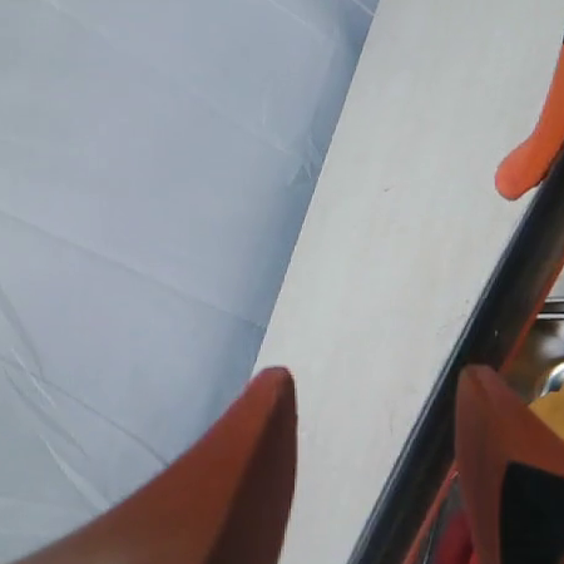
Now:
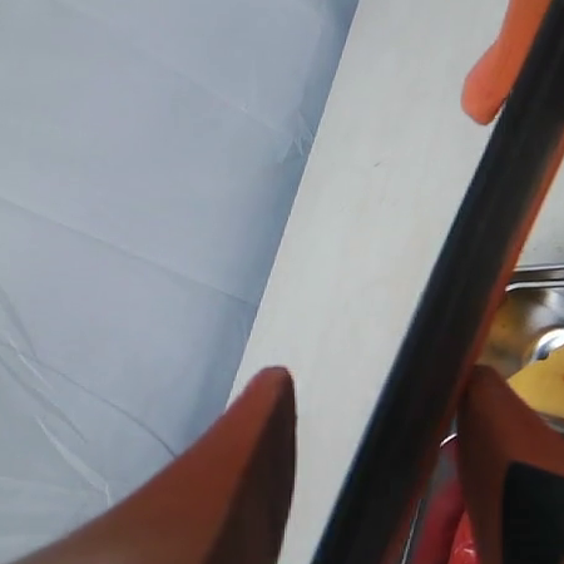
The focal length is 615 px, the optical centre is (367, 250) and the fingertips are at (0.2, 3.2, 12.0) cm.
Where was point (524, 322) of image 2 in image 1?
[535, 353]
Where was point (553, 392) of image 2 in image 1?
out of view
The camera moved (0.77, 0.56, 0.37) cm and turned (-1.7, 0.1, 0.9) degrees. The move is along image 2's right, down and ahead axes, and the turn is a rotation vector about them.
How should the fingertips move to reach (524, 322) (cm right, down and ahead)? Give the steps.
Same point in image 1: (535, 353)
Lens distortion: small
Without the rotation = (535, 353) rotated by (1.7, -0.1, -0.9) degrees = (535, 332)
Disparity in x = 535 - 524 = 11 px
Pixels from centre = 535 - 367 = 168 px
Depth = (focal length * move right - pixels from centre * move ahead) / disparity = (615 * 0.77 - 168 * 0.37) / 11 = (473.55 - 62.16) / 11 = 411.39 / 11 = 37.4 cm
Right of the camera = (x - centre x) * depth / focal length = (524 - 367) * 37.4 / 615 = 9.5 cm
Down from the camera = (y - centre y) * depth / focal length = (322 - 250) * 37.4 / 615 = 4.4 cm
From the fingertips = (right, down, depth) - fingertips = (9.5, 4.4, 37.4) - (0.2, 3.2, 12.0) = (9.3, 1.2, 25.4) cm
Is that point where the fingertips would close? no
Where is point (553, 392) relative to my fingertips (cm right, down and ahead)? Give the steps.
Same point in image 1: out of view, so can't triangulate
Estimated depth: about 31.7 cm
Right of the camera = (x - centre x) * depth / focal length = (553 - 367) * 31.7 / 615 = 9.6 cm
Down from the camera = (y - centre y) * depth / focal length = (392 - 250) * 31.7 / 615 = 7.3 cm
From the fingertips = (right, down, depth) - fingertips = (9.6, 7.3, 31.7) - (0.2, 3.2, 12.0) = (9.4, 4.1, 19.7) cm
Is that point where the fingertips would close? no
